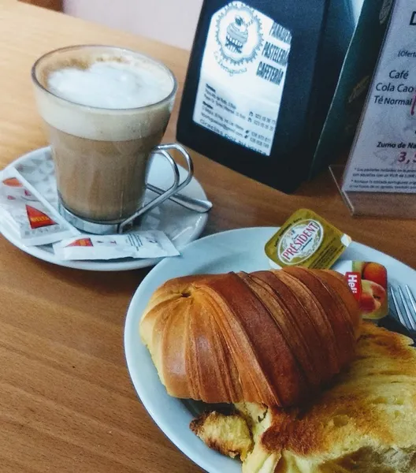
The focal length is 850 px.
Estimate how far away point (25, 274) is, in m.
0.472
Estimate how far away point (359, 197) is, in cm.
58.2
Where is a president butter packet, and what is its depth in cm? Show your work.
Location: (306, 242)
Endpoints: (265, 247), (350, 238)
Apparent size = sqrt((350 - 265)^2 + (247 - 238)^2) = 85 px
Physical size: about 5.1 cm
Distance = focal length * physical size / apparent size = 850 * 5.1 / 85 = 51.0 cm
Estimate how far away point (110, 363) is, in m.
0.436
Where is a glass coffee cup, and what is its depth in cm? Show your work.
Location: (105, 132)
Endpoints: (96, 46), (117, 231)
Apparent size = sqrt((117 - 96)^2 + (231 - 46)^2) = 186 px
Physical size: about 10.7 cm
Distance = focal length * physical size / apparent size = 850 * 10.7 / 186 = 48.9 cm
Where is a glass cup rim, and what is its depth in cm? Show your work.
Location: (109, 47)
Endpoints: (32, 68), (177, 87)
Apparent size = sqrt((177 - 32)^2 + (87 - 68)^2) = 146 px
Physical size: about 8.4 cm
Distance = focal length * physical size / apparent size = 850 * 8.4 / 146 = 48.9 cm
